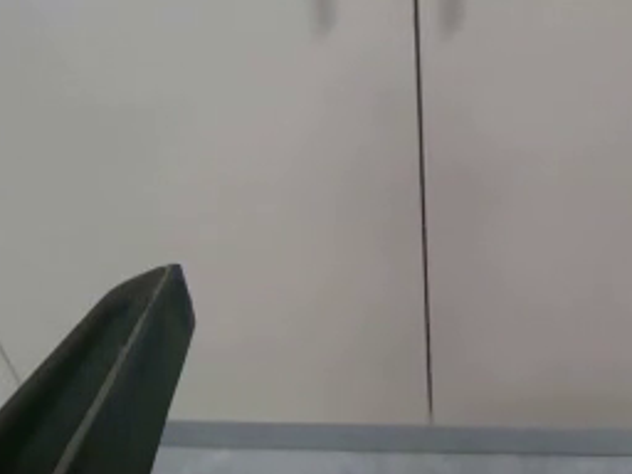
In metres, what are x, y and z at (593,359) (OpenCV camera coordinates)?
(0.259, 0.112, 0.712)

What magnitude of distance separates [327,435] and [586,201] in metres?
0.458

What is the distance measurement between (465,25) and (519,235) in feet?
0.600

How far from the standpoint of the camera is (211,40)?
0.561m

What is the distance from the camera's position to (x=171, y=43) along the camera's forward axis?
56.7 centimetres

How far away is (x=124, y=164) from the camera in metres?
0.636

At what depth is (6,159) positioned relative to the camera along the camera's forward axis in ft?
2.126

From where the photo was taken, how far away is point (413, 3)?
525mm

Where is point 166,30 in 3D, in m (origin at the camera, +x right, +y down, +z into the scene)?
(-0.095, -0.134, 0.562)

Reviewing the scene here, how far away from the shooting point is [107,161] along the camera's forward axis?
63.7 centimetres

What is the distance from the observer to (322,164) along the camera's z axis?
0.612 metres

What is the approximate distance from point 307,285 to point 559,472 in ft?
1.321

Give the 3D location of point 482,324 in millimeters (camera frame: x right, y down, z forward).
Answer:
(150, 77, 701)

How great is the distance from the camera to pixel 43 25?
0.574 meters

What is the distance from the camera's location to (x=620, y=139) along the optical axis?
56.3 centimetres

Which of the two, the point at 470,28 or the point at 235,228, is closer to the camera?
the point at 470,28

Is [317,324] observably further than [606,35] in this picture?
Yes

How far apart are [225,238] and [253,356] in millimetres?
144

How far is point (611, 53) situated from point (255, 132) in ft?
0.835

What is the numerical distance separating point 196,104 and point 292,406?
0.342 meters
